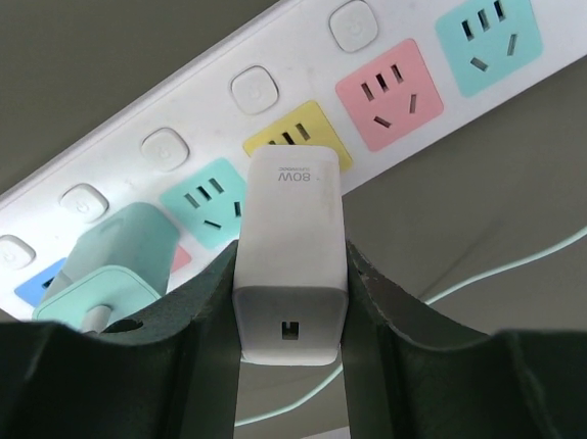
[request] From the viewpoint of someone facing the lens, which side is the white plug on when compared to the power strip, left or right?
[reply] right
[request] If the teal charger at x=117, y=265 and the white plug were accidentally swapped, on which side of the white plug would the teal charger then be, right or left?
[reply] right
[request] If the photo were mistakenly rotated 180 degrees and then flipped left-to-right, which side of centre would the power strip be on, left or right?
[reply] right
